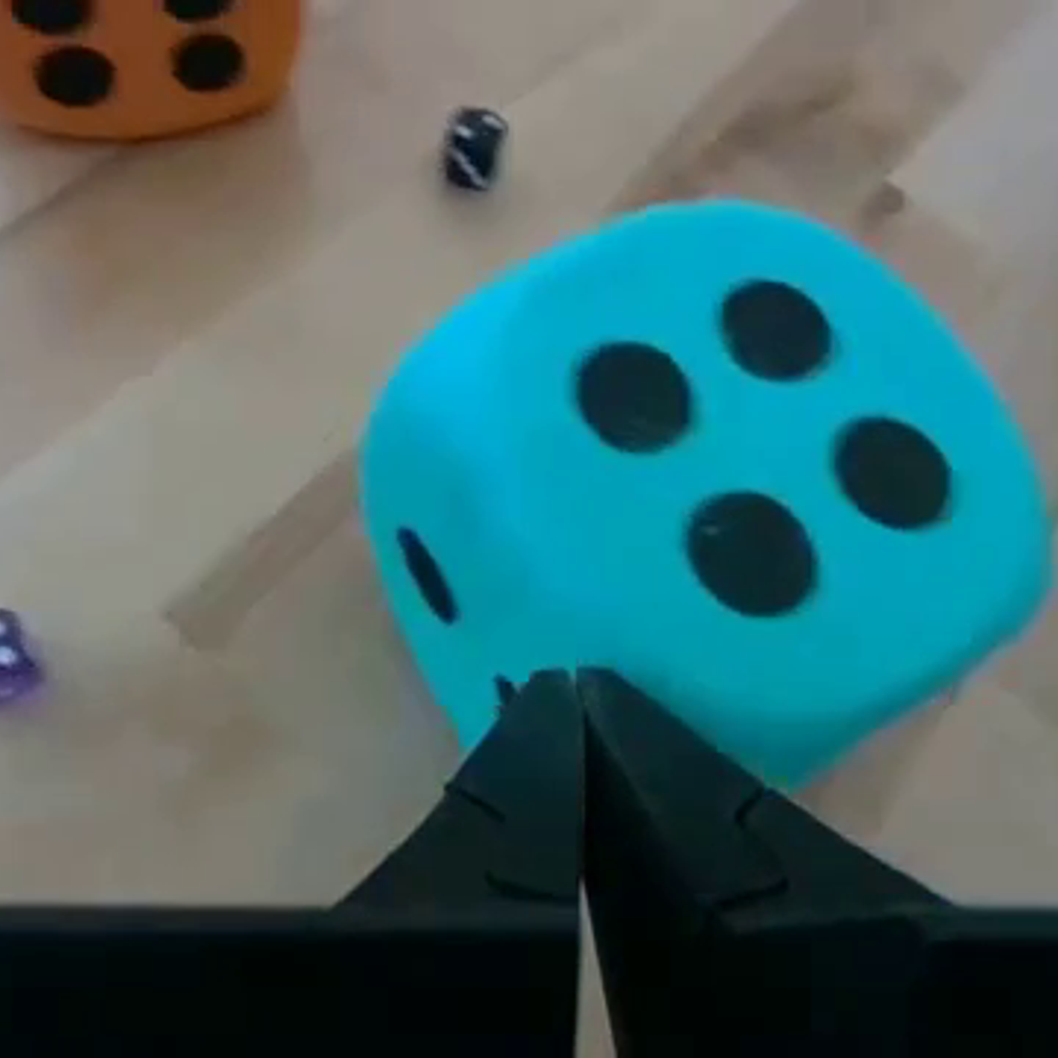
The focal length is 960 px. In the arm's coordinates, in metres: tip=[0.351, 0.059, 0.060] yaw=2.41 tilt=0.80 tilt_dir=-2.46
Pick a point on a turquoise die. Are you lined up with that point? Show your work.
Turquoise die: at (709, 483)
Going straight down, the gripper lands at: (479, 812)
Gap right in the picture ≈ 0.017 m
Gap up in the picture ≈ 0.027 m
Picture right, in the arm's axes = (cos(yaw), sin(yaw)) = (cos(2.41), sin(2.41)) = (-0.744, 0.668)
Picture up, in the arm's axes = (-sin(yaw), cos(yaw)) = (-0.668, -0.744)
Move = gap right × picture right + gap up × picture up = 0.017 × (-0.744, 0.668) + 0.027 × (-0.668, -0.744) = (-0.031, -0.009) m
New position = tip + move = (0.351, 0.059) + (-0.031, -0.009) = (0.320, 0.050) m
Length of the move = √((-0.031)² + (-0.009)²) = 0.032 m
Lined up (within 0.02 m)? 0.032 ≥ 0.02, so no
